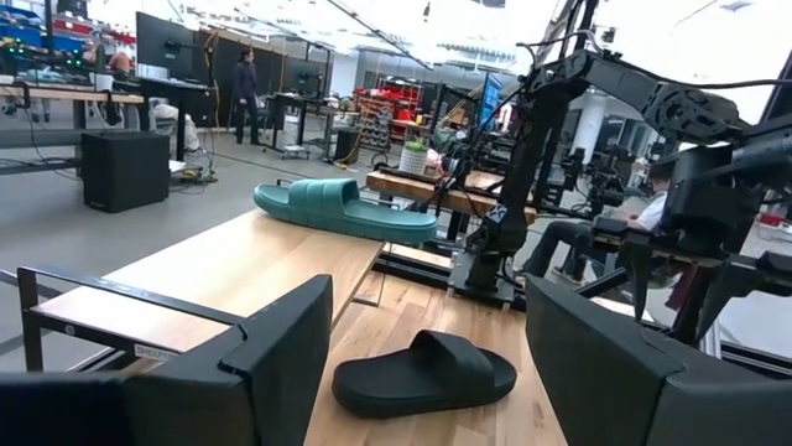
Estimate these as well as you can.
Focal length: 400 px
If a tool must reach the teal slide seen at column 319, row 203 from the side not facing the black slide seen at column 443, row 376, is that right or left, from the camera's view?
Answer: left
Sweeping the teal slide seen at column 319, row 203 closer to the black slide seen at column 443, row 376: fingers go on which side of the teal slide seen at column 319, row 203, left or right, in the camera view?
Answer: left
